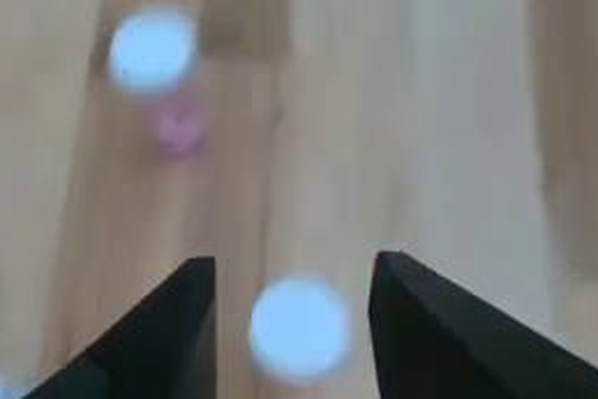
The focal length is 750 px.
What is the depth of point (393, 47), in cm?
29.9
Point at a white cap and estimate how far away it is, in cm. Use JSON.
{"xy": [299, 317], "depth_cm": 19.9}
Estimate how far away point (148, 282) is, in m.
0.27
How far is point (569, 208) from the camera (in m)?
0.27
